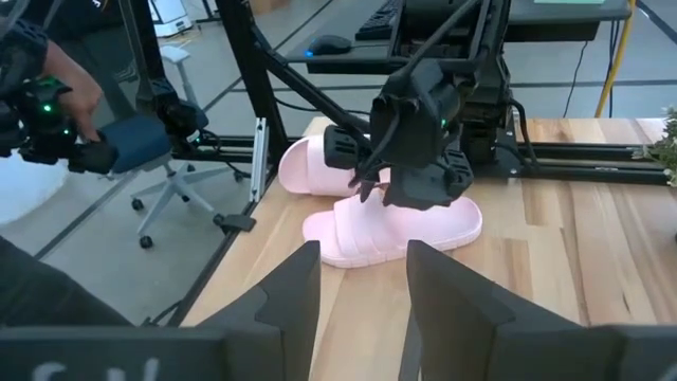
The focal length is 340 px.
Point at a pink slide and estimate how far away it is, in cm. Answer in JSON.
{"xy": [363, 232], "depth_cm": 45.5}
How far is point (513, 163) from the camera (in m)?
0.540
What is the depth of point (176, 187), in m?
1.966
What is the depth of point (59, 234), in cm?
205.3
